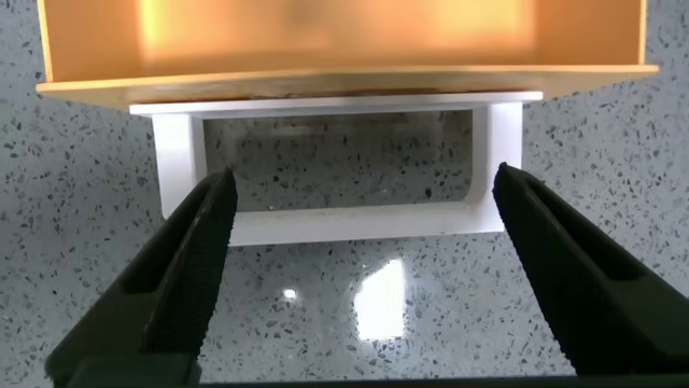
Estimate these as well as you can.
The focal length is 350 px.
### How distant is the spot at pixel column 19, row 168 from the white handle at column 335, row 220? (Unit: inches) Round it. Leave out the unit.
6

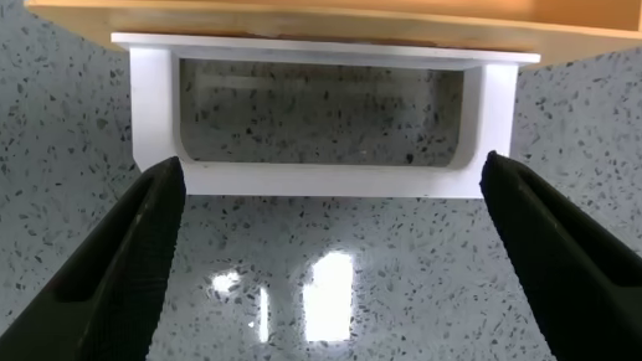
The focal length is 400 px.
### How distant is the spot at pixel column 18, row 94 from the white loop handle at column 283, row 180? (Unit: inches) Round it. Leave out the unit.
5

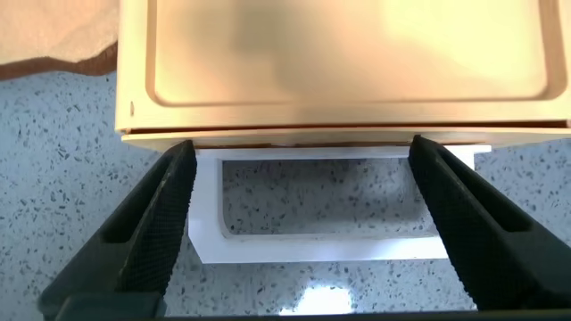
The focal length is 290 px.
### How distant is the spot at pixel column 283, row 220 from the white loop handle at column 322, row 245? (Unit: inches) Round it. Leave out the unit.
2

